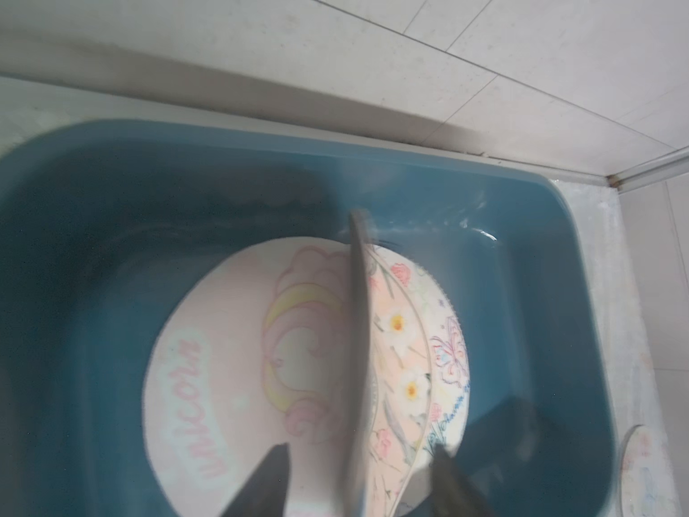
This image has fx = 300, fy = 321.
Prompt: State the lateral offset of the floral coaster at pixel (399,335) with respect to the gripper tips. Tell me briefly.
Response: It comes to 2.6cm right.

Prompt: Give the along-axis distance from the fingertip plane to the floral coaster at pixel (399,335). Tell me briefly.
Response: Roughly 11.0cm.

Prompt: how far are the fingertips from the pink unicorn coaster at pixel (229,373)? Tell me briefly.
Response: About 9.3cm straight-line.

